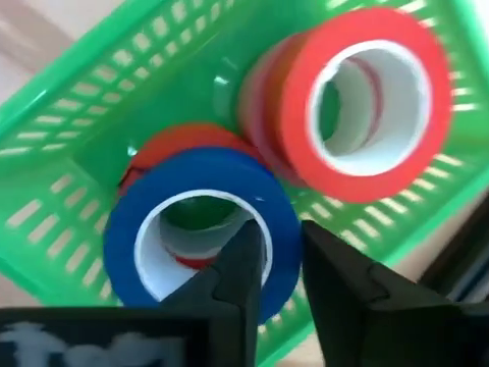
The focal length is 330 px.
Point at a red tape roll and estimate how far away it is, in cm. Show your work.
Position in the image: (376, 35)
Endpoints: (295, 171), (429, 30)
Size in pixels = sqrt((429 - 295)^2 + (171 - 30)^2) = 195 px
Physical size ≈ 5.8 cm
Depth = focal length * physical size / size in pixels = 330 * 5.8 / 195 = 9.8 cm
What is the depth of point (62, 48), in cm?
12.9
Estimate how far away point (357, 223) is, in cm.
13.9
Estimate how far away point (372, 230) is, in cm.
13.4
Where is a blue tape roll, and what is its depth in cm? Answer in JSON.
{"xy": [218, 169], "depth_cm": 9.4}
